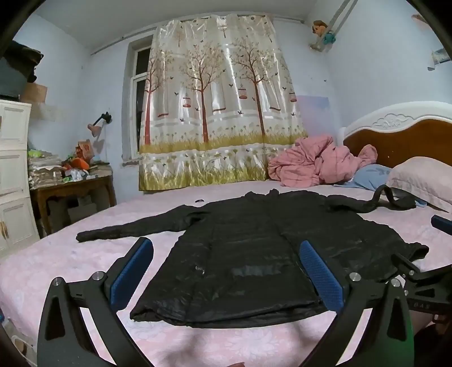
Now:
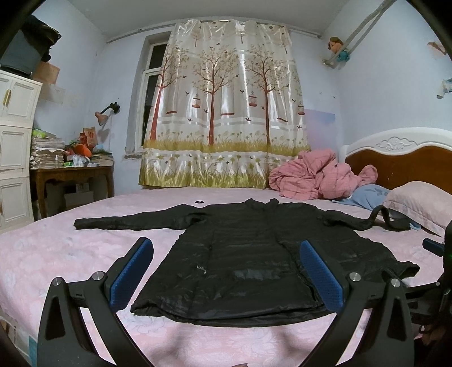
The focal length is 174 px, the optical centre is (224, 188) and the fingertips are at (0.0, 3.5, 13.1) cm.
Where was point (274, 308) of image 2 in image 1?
[273, 306]
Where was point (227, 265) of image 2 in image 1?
[226, 263]
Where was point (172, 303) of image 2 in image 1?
[169, 307]
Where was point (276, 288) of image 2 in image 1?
[276, 284]
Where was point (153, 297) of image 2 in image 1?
[150, 303]
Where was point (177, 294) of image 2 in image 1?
[174, 298]
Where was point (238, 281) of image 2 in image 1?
[236, 279]
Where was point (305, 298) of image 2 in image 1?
[307, 293]
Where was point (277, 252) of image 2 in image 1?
[278, 245]
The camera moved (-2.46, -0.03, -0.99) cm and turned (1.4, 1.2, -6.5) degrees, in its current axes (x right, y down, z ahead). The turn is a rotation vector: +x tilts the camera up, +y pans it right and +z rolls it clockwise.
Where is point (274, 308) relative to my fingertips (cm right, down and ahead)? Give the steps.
Same point in image 1: (273, 306)
Lens distortion: too large to triangulate
Estimated depth ≈ 17.6 cm
Right of the camera ≈ 6.3 cm
Down from the camera ≈ 15.1 cm
From the fingertips = (right, down, depth) − fingertips = (6.3, 15.1, 17.6) − (0.0, 3.5, 13.1) = (6.3, 11.6, 4.5) cm
Would closing now pinch that exact spot? no
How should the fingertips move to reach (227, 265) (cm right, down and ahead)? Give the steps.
Same point in image 1: (226, 263)
Lens distortion: too large to triangulate
Estimated depth ≈ 30.2 cm
Right of the camera ≈ 0.5 cm
Down from the camera ≈ 14.3 cm
From the fingertips = (right, down, depth) − fingertips = (0.5, 14.3, 30.2) − (0.0, 3.5, 13.1) = (0.5, 10.8, 17.1) cm
Would closing now pinch that exact spot? no
